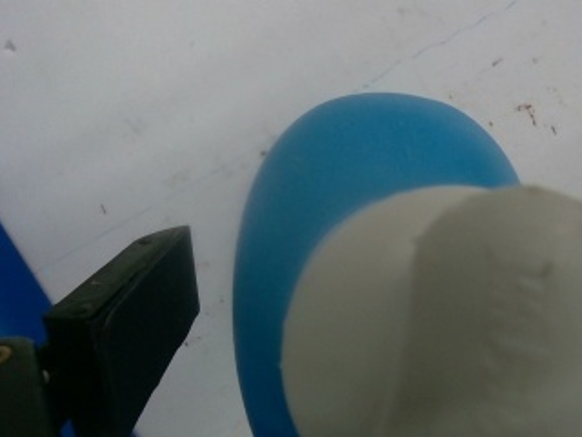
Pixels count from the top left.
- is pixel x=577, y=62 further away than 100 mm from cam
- yes
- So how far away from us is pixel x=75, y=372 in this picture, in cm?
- 6.6 cm
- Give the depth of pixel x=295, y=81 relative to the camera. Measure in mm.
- 223 mm
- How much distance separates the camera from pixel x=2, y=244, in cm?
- 22.1 cm
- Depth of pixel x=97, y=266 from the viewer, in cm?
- 22.9 cm
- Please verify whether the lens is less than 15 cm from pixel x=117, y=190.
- no
